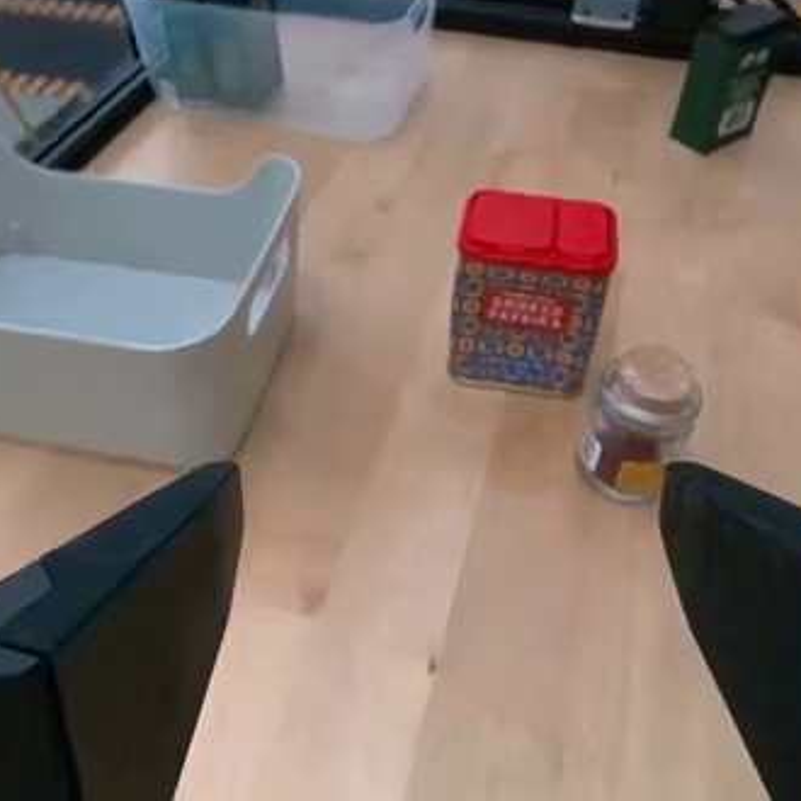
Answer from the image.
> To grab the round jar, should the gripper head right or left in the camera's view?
Right.
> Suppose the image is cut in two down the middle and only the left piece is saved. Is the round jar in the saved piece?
No.
